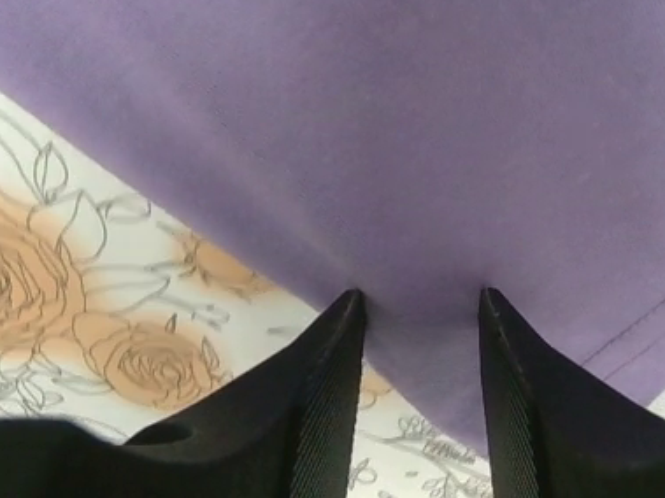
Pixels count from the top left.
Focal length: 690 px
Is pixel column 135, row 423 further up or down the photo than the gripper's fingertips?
down
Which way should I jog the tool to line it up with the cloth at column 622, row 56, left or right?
right
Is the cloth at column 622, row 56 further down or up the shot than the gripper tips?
up
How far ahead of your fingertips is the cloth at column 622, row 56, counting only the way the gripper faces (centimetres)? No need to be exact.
2
